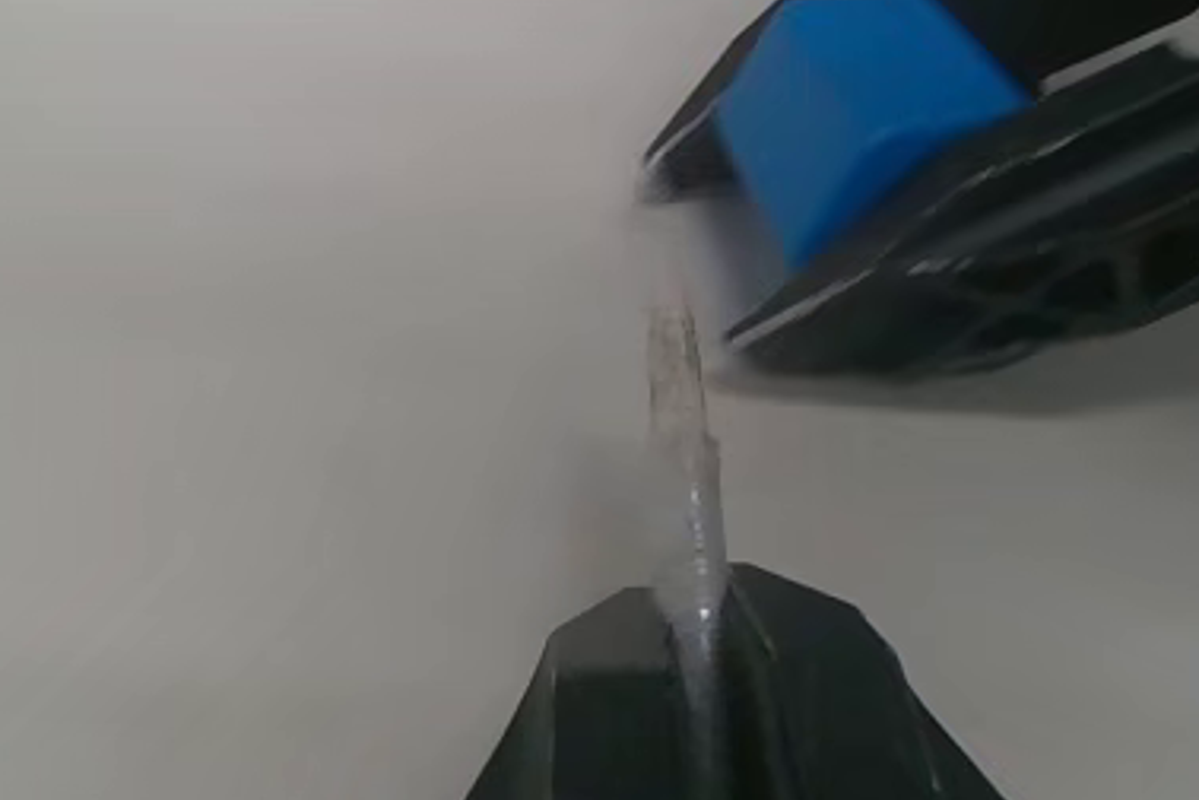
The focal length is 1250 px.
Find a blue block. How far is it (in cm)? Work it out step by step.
Position in the image: (858, 80)
Opposite edges: (738, 173), (954, 18)
Size in pixels = √((954 − 738)² + (173 − 18)²) = 266 px
Actual size ≈ 2.9 cm
Depth = focal length × actual size / size in pixels = 1250 × 2.9 / 266 = 13.6 cm
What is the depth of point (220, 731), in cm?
11.2
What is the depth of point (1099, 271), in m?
0.12
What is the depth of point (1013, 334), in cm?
13.2
